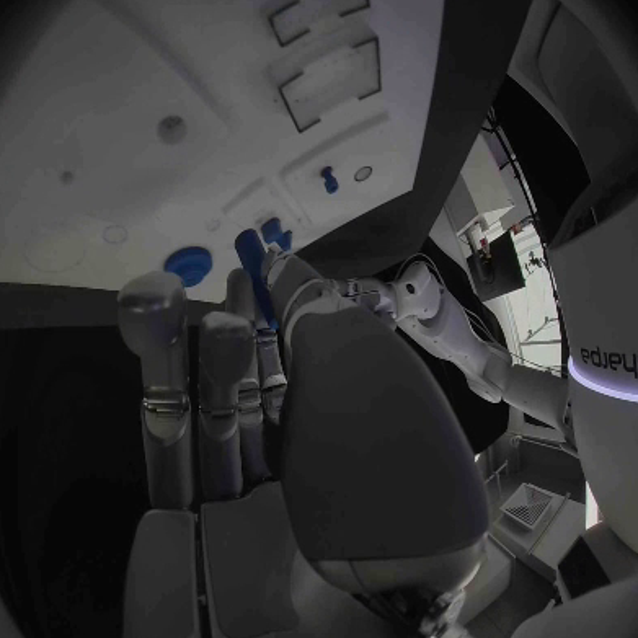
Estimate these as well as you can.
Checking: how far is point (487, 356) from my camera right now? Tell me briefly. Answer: It's 47.0 centimeters away.
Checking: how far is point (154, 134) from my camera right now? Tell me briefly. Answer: It's 9.6 centimeters away.
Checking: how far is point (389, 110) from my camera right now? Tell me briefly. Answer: It's 16.7 centimeters away.
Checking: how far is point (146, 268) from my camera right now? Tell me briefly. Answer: It's 20.7 centimeters away.
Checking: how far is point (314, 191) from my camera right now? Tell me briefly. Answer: It's 24.1 centimeters away.
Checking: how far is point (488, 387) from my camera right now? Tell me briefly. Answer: It's 46.2 centimeters away.
